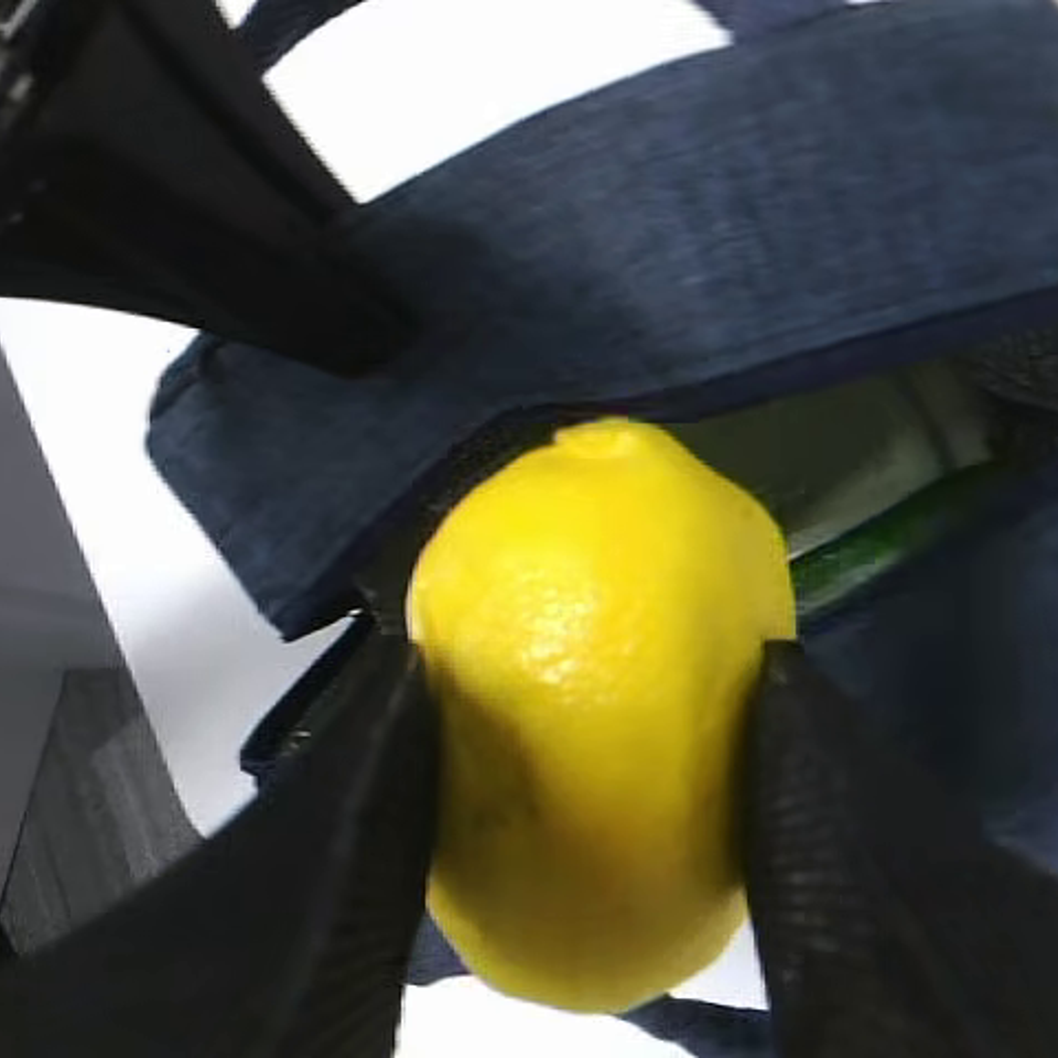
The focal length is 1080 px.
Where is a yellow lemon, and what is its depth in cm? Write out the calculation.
Position in the image: (594, 598)
Endpoints: (600, 419), (600, 1012)
Apparent span = 1012 - 419 = 593 px
True span: about 6.4 cm
Distance from the camera = focal length * true span / apparent span = 1080 * 6.4 / 593 = 11.7 cm
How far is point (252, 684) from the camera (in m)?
0.472
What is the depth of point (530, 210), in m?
0.165
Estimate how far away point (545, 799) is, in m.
0.106
